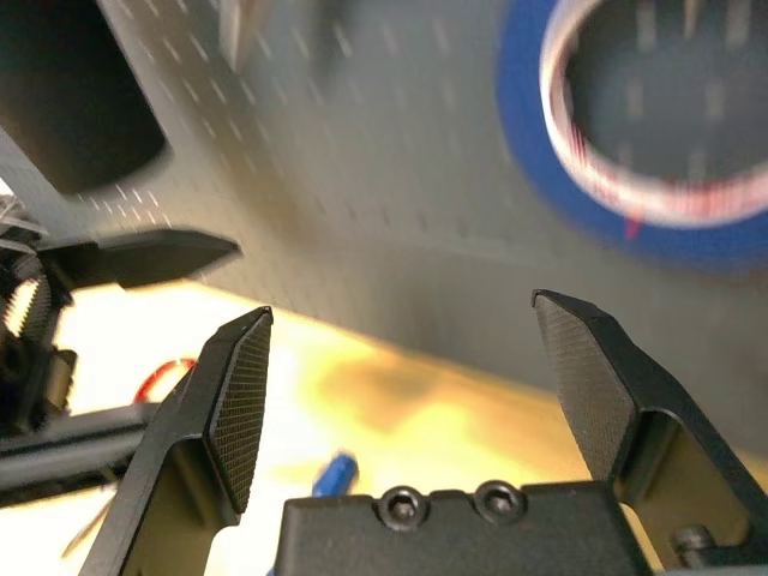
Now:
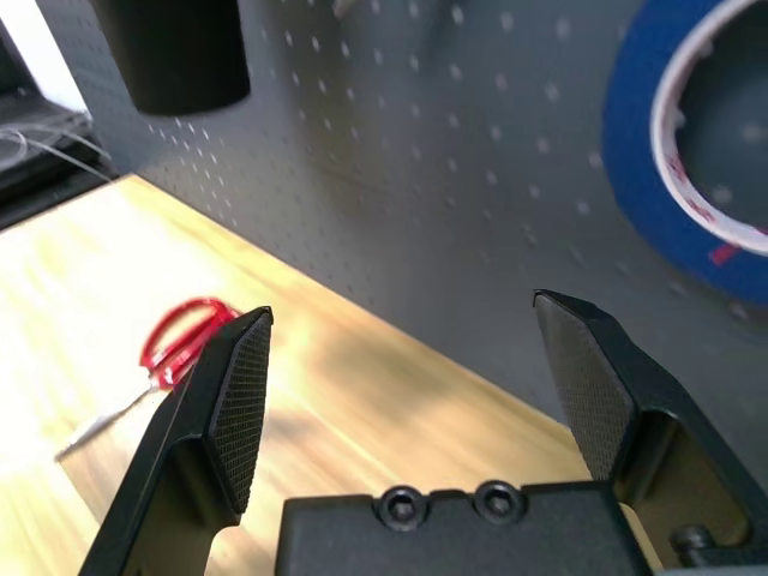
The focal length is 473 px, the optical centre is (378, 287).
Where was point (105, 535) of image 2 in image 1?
on the gripper
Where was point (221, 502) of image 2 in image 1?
on the gripper
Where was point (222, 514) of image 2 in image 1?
on the gripper
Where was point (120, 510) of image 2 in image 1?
on the gripper
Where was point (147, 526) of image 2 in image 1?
on the gripper
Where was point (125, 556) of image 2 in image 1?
on the gripper
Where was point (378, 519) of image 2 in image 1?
on the gripper
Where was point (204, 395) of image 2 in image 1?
on the gripper
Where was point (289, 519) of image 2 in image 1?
on the gripper
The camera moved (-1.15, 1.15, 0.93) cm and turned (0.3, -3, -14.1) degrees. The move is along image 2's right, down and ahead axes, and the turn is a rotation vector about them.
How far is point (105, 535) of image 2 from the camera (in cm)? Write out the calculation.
In image 1: it moves with the camera, so can't triangulate
Depth ≈ 6.5 cm
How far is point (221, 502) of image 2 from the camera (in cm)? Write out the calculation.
In image 1: it moves with the camera, so can't triangulate
Depth ≈ 9.1 cm
